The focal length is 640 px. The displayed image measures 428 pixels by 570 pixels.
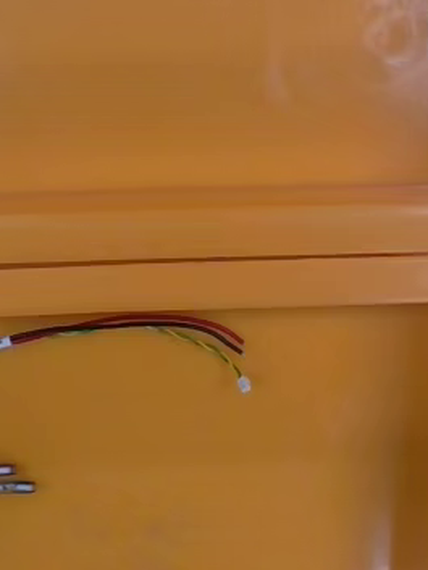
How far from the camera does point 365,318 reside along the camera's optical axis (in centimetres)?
27.8

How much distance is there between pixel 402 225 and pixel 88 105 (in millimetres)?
126

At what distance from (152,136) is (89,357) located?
3.67 inches

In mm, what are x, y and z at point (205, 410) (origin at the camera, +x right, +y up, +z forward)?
(-4, -55, 277)

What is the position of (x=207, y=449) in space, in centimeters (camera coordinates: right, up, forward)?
(-0.3, -7.4, 28.0)

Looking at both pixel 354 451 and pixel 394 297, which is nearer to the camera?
pixel 394 297

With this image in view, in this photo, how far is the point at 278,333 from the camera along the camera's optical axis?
27.5 cm

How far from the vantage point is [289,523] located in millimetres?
290

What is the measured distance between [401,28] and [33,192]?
153 mm

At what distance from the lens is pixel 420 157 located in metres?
0.269

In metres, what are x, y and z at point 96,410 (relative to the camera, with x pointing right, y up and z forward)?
(-0.051, -0.055, 0.271)

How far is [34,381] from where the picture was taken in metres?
0.267

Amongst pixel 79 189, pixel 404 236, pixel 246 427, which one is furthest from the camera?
pixel 246 427

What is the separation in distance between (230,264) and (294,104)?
0.089 meters

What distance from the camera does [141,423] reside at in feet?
0.901

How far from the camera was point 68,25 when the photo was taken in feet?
0.809

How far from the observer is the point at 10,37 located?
24.5 cm

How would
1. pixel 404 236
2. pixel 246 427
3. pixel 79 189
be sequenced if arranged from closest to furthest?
pixel 404 236 < pixel 79 189 < pixel 246 427

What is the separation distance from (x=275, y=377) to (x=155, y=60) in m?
0.136

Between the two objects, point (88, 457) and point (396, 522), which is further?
point (396, 522)

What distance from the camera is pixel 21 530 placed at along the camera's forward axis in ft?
0.907

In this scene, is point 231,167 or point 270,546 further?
point 270,546

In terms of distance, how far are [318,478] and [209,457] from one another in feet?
0.169
